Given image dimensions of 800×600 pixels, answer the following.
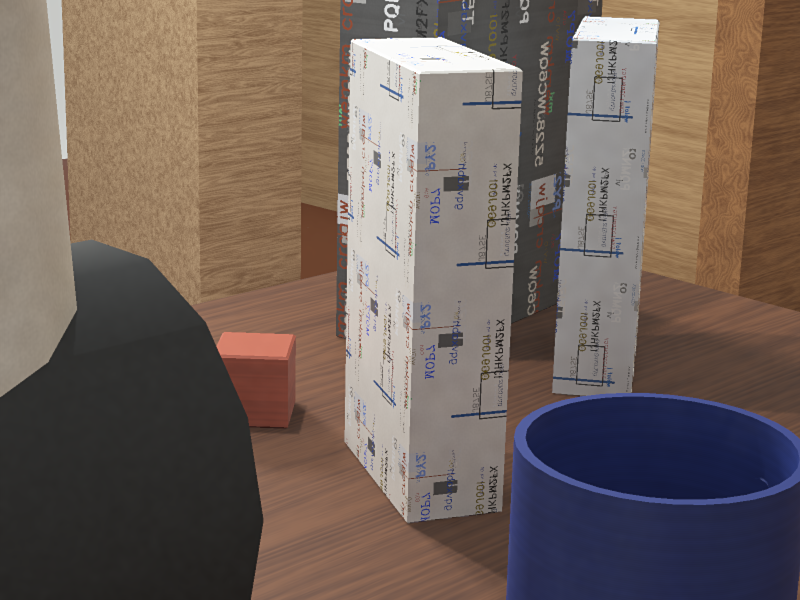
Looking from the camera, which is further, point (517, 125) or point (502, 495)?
point (502, 495)

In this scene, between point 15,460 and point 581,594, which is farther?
point 581,594

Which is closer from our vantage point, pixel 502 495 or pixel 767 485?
pixel 767 485

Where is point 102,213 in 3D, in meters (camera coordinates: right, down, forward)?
(-0.663, -0.193, 3.524)

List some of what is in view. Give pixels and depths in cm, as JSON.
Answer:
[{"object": "box", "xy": [604, 204], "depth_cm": 71.5}]

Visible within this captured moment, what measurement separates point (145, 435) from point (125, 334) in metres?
0.020

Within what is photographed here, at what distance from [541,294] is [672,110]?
332.4 cm

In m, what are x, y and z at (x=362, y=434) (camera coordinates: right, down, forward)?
(-0.016, 0.056, 0.654)

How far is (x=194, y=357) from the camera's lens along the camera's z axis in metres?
0.295

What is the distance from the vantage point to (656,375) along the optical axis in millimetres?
775

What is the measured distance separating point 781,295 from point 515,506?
273.6 cm

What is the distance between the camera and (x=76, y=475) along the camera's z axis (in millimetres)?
271

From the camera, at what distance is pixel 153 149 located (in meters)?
3.338

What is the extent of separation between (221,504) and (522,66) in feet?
1.791

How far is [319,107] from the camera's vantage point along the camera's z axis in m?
4.984

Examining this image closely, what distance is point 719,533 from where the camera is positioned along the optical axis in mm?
381

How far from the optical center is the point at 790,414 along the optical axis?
28.66 inches

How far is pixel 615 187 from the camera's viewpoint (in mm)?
712
